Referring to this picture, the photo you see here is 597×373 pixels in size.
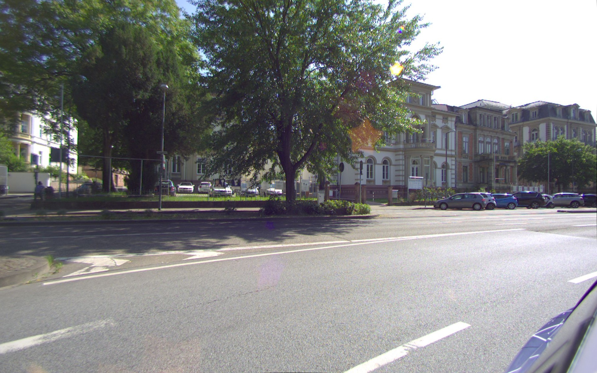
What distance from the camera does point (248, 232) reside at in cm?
1020

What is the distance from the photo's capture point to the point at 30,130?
46.3 meters

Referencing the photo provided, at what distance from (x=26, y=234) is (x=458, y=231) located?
13.6 m

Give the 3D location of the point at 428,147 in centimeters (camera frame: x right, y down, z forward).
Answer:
(1597, -403, 3663)

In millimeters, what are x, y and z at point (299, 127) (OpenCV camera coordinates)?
(272, -3140, 18170)

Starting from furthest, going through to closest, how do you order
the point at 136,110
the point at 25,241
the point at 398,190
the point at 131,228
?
the point at 398,190, the point at 136,110, the point at 131,228, the point at 25,241

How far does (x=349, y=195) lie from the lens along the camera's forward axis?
37183mm

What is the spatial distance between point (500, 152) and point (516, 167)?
316 centimetres

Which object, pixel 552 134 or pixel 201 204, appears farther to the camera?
pixel 552 134

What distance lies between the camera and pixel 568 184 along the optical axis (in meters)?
47.1

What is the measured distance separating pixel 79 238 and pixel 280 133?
11441mm

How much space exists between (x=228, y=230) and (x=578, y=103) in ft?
255

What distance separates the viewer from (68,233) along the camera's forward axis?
9.66m

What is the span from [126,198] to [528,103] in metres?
76.5

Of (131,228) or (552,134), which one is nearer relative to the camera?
(131,228)

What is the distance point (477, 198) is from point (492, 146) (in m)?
26.2

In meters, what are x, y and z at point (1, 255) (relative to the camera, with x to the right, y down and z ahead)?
(-6.14, 1.46, 6.46)

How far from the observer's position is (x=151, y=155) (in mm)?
23106

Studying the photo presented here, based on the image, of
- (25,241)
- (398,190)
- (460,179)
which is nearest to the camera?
(25,241)

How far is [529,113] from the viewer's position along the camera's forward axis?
6175 cm

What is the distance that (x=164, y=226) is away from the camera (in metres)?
11.7

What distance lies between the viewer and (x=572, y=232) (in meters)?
9.95

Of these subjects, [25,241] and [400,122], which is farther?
[400,122]
